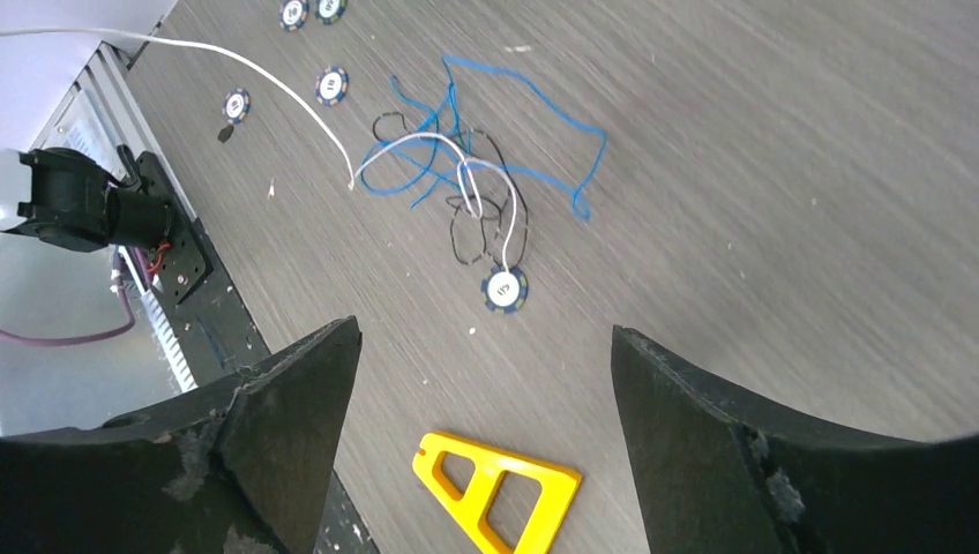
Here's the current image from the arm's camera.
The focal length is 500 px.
### In the camera image, the poker chip at pixel 505,283 is present on which side of the blue-rimmed chip at pixel 236,109: left or right?
Right

### Slicing the image top to bottom at a point between the blue-rimmed chip at pixel 236,109 and the poker chip at pixel 505,283, would the poker chip at pixel 505,283 be in the right or left half?
Right

